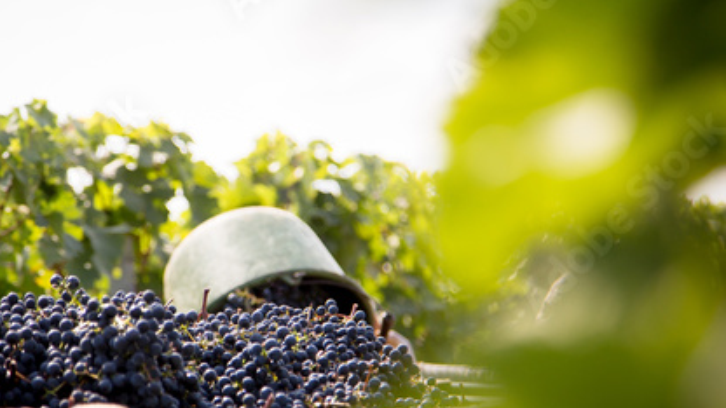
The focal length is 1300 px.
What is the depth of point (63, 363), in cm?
125.6
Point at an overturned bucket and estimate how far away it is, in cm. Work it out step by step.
Position in the image: (257, 260)
Endpoints: (171, 255), (374, 300)
Apparent size = √((374 - 171)² + (300 - 255)²) = 208 px
True size ≈ 30.6 cm
Depth = focal length · true size / apparent size = 1300 · 30.6 / 208 = 191.2 cm
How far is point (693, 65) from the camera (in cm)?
77.0
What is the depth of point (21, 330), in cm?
127.2
